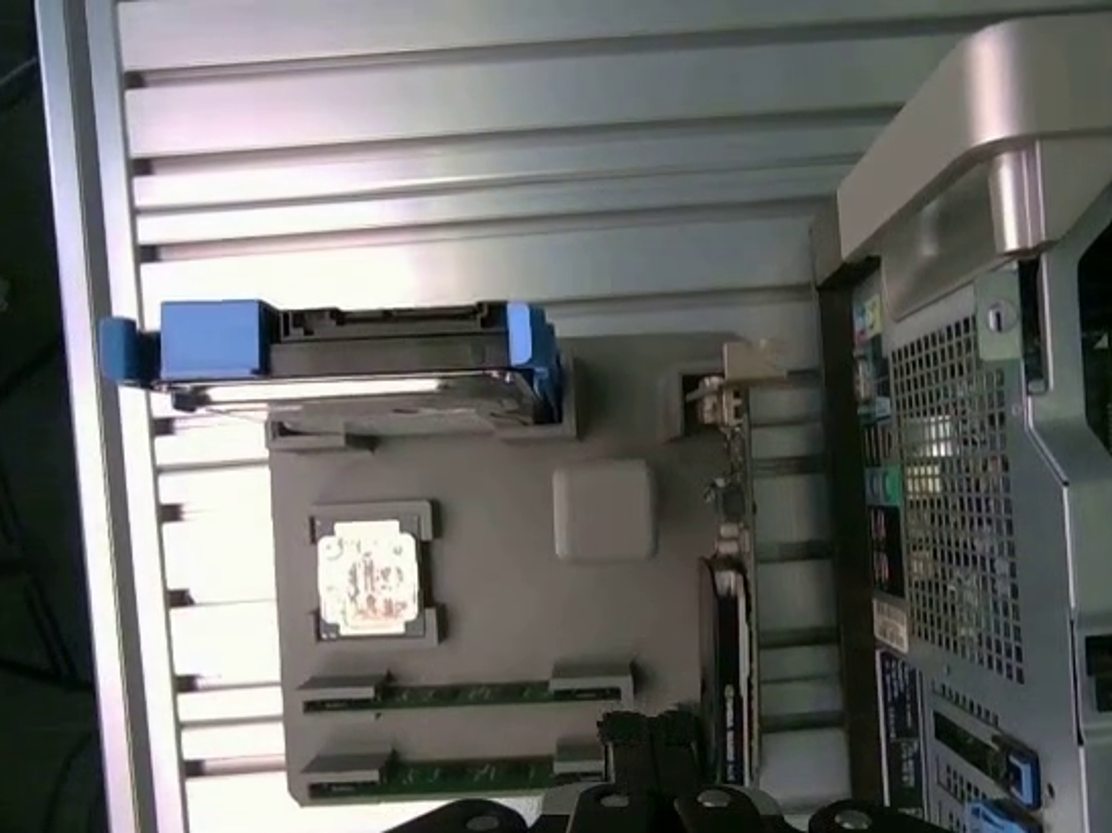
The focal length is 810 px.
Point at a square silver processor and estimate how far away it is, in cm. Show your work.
Location: (365, 561)
Edges: (366, 522), (370, 634)
Span in pixels = √((370 − 366)² + (634 − 522)²) = 112 px
Actual span ≈ 4.9 cm
Distance = focal length × actual span / span in pixels = 810 × 4.9 / 112 = 35.4 cm
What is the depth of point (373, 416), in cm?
26.9
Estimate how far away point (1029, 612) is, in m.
0.224
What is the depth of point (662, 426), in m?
0.355
